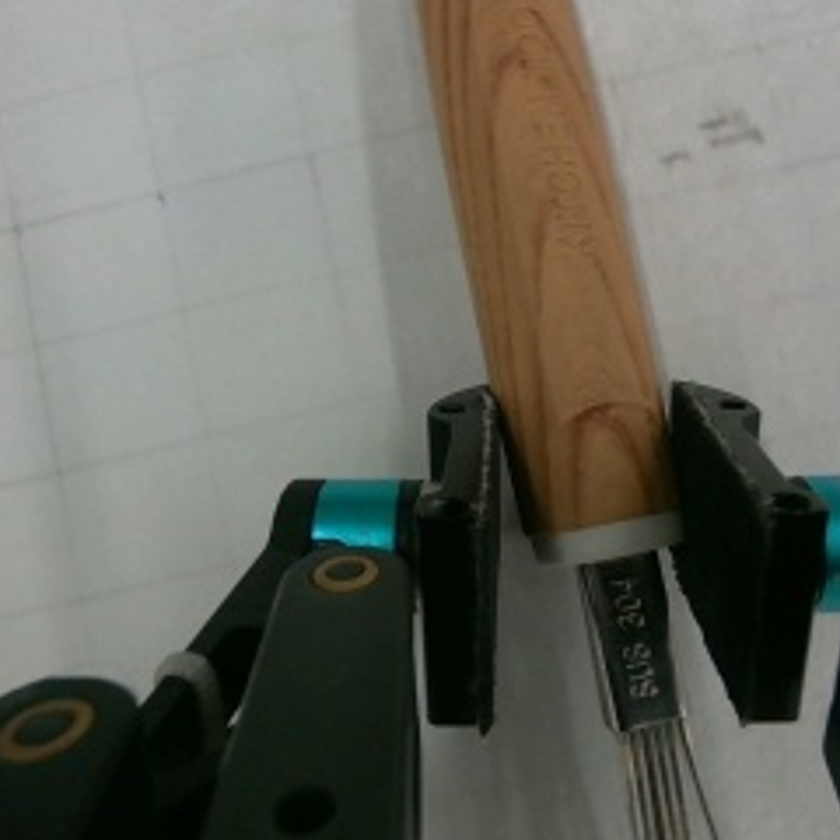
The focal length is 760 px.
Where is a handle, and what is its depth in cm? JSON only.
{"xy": [561, 264], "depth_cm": 8.6}
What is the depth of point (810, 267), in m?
0.110
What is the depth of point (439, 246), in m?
0.113
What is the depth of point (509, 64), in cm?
9.6
